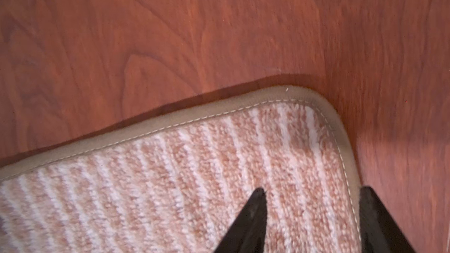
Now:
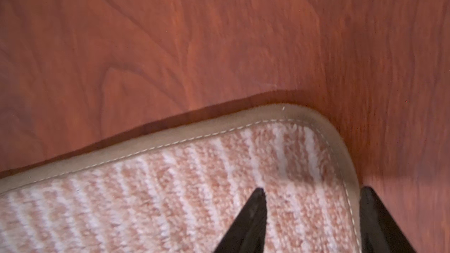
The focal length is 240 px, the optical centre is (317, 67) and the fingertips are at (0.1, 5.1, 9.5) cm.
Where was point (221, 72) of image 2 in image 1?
[231, 58]
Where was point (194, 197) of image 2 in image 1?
[206, 171]
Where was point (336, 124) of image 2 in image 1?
[334, 104]
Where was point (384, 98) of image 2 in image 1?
[377, 80]
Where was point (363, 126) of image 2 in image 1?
[358, 106]
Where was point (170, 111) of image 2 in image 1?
[185, 93]
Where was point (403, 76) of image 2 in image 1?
[393, 61]
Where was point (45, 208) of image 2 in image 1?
[71, 182]
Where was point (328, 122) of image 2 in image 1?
[327, 102]
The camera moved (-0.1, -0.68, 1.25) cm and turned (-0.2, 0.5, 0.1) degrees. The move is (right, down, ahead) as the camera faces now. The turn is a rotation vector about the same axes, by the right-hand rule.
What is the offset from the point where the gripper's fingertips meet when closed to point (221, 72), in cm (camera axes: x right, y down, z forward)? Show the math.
Same point in image 1: (231, 58)
Lens distortion: small, but non-square pixels can throw off triangulation
Estimated depth ~ 10.8 cm
Right of the camera = (x - centre x) * depth / focal length = (221 - 317) * 10.8 / 240 = -4.3 cm
Down from the camera = (y - centre y) * depth / focal length = (72 - 67) * 10.8 / 240 = 0.2 cm
Offset = (right, down, depth) - fingertips = (-4.3, 0.2, 10.8) - (0.1, 5.1, 9.5) = (-4.4, -4.9, 1.3) cm
Between the fingers? no
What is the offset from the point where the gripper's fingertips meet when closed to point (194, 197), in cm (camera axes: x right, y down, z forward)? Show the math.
Same point in image 1: (206, 171)
Lens distortion: small
Corrected for the turn = (206, 171) rotated by (0.2, -0.5, -0.1) degrees = (204, 171)
Disparity in y = 171 - 197 = -26 px
Pixels from centre = 171 - 67 = 104 px
Depth = (focal length * move down - pixels from centre * move ahead) / disparity = (240 * (-0.68) - 104 * 1.25) / (-26) = (-163.2 - 130) / (-26) = -293.2 / (-26) = 11.3 cm
Right of the camera ~ -5.8 cm
Down from the camera ~ 5.7 cm
Offset = (right, down, depth) - fingertips = (-5.8, 5.7, 11.3) - (0.1, 5.1, 9.5) = (-5.9, 0.6, 1.8) cm
Between the fingers? no
